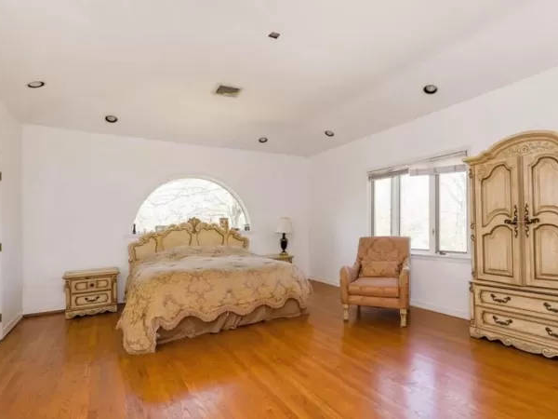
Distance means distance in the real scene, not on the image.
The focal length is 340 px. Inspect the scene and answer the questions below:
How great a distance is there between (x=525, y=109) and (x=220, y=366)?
3909mm

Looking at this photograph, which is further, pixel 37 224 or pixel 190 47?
pixel 37 224

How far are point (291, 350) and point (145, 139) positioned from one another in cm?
410

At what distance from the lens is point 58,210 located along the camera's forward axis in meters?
4.94

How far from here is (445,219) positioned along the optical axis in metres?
4.51

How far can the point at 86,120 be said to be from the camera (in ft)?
15.9

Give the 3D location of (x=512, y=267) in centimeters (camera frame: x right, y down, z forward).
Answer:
(217, 54, 310)

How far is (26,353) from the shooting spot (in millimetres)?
3313

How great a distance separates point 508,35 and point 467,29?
0.39m

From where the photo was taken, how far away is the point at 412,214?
4.99 meters

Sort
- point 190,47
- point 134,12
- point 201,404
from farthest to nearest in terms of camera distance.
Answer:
point 190,47 → point 134,12 → point 201,404

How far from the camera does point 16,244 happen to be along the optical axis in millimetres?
4363

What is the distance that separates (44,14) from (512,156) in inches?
162

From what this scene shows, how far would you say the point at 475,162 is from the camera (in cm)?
345

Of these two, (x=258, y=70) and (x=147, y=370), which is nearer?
(x=147, y=370)

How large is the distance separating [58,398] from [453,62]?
4.44 m

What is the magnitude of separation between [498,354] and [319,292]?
10.0ft

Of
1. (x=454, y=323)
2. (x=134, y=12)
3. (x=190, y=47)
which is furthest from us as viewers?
(x=454, y=323)

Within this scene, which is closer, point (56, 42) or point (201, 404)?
point (201, 404)

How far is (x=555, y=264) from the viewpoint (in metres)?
2.83

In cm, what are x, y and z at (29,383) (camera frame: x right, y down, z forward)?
(-189, 132, 267)

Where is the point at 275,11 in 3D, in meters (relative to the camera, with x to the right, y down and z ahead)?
(-0.02, -1.57, 2.72)

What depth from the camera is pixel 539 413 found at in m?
2.04
